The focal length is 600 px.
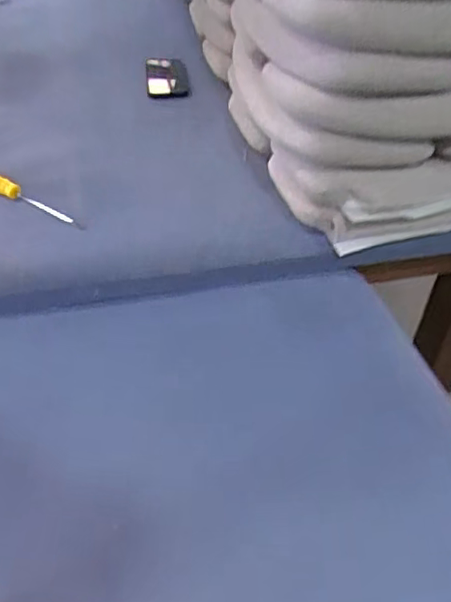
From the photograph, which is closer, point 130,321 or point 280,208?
point 130,321

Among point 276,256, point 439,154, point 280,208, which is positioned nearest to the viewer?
point 439,154

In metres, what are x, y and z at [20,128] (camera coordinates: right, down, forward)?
(-0.393, -0.330, 1.144)

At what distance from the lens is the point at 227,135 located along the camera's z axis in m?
1.129

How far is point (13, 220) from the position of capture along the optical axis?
3.109 ft

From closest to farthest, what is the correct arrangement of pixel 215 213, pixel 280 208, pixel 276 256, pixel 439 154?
pixel 439 154 → pixel 276 256 → pixel 280 208 → pixel 215 213

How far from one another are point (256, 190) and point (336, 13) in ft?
1.293

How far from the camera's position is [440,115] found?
0.756m

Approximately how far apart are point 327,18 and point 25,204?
533 millimetres

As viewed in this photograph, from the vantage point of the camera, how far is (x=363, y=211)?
2.750ft

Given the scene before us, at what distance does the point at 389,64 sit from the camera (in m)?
0.680

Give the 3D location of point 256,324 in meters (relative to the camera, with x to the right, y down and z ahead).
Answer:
(0.043, 0.032, 0.839)

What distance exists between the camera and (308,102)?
2.504 feet

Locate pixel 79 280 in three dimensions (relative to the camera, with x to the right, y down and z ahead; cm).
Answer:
(-21.3, -3.0, 87.3)

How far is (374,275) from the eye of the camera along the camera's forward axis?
3.147 ft

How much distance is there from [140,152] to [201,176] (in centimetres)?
17.8

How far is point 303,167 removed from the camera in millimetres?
840

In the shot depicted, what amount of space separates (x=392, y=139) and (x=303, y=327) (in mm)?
278

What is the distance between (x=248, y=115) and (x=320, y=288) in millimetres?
337

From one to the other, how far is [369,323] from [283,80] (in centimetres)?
35.6

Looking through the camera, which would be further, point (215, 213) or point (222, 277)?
point (215, 213)

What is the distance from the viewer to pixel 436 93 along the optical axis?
734 millimetres

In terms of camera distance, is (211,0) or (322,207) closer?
(322,207)
